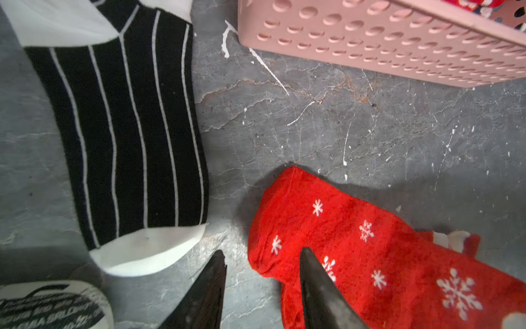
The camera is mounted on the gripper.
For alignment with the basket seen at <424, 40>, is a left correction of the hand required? no
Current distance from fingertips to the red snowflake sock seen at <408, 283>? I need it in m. 0.128 m
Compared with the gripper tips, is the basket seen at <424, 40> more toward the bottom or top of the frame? top
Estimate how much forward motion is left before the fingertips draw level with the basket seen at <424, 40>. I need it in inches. 2.9 in
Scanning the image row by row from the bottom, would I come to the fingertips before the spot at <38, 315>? no
